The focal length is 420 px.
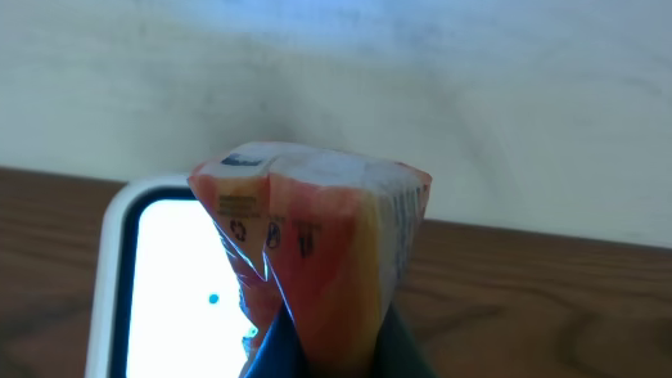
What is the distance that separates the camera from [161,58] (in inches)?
7.87

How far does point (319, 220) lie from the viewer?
65 millimetres

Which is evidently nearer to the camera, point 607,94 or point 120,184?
point 607,94

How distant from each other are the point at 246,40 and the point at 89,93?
0.09 metres

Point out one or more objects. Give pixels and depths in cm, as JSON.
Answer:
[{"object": "scanner", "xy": [165, 297], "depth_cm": 15.7}, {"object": "orange-and-white packet", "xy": [320, 228], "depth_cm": 6.5}]

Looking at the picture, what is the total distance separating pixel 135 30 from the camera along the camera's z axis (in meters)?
0.19

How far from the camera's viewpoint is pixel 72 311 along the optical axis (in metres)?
0.22

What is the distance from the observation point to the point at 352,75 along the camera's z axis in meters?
0.21

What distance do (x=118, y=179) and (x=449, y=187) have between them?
8.55 inches

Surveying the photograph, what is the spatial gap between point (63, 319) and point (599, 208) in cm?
35.5

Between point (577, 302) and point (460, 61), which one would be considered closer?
point (460, 61)

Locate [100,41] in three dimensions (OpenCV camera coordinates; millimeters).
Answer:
(-111, -70, 192)

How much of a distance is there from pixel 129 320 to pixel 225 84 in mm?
121

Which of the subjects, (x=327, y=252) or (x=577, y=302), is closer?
(x=327, y=252)

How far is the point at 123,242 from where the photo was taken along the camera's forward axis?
0.16 metres

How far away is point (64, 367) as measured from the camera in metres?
0.20

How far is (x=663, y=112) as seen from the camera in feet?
0.77

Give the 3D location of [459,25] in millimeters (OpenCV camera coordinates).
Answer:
(57, -76, 191)
